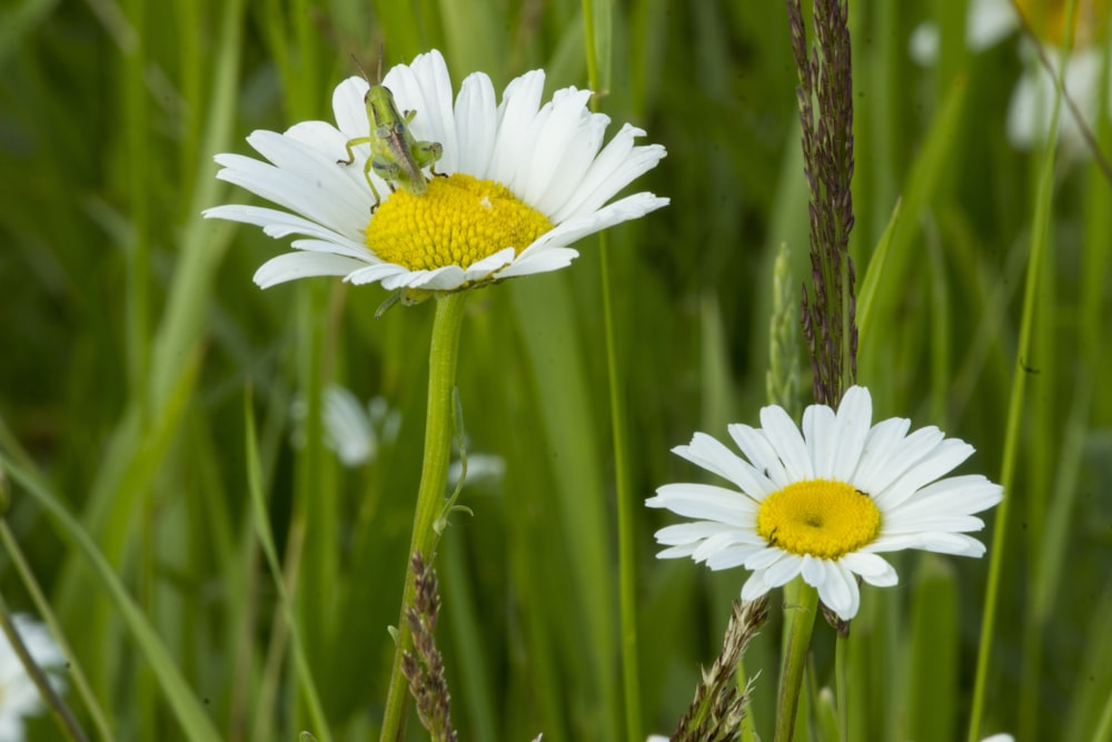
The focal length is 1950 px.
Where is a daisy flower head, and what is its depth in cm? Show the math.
Location: (462, 209)
Edge pixels: (205, 213), (662, 156)
Size in pixels = sqrt((662 - 205)^2 + (213 - 156)^2) = 461 px
Physical size: about 4.8 cm
Distance = focal length * physical size / size in pixels = 1950 * 4.8 / 461 = 20.3 cm
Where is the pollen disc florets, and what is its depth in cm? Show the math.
Location: (452, 224)
Edge pixels: (367, 233), (543, 215)
Size in pixels = sqrt((543 - 367)^2 + (233 - 215)^2) = 177 px
Physical size: about 1.8 cm
Distance = focal length * physical size / size in pixels = 1950 * 1.8 / 177 = 19.8 cm
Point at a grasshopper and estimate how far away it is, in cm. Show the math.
Location: (393, 144)
Edge pixels: (353, 56), (410, 193)
Size in pixels = sqrt((410 - 353)^2 + (193 - 56)^2) = 148 px
Physical size: about 1.6 cm
Distance = focal length * physical size / size in pixels = 1950 * 1.6 / 148 = 21.1 cm
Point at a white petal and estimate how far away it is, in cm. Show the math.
Location: (286, 226)
Edge pixels: (204, 210), (373, 255)
Size in pixels = sqrt((373 - 204)^2 + (255 - 210)^2) = 175 px
Physical size: about 1.7 cm
Distance = focal length * physical size / size in pixels = 1950 * 1.7 / 175 = 18.9 cm
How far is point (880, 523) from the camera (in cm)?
18.6
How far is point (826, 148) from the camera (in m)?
0.184
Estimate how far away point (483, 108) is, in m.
0.213
